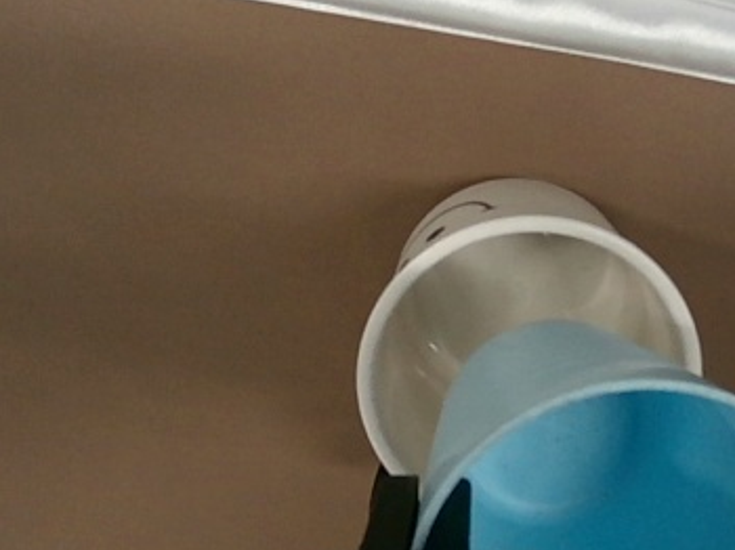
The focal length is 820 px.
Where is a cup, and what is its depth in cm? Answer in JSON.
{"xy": [513, 252], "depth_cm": 29.4}
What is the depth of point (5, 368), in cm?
31.2
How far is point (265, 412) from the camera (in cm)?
31.6
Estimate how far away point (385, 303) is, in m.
0.210
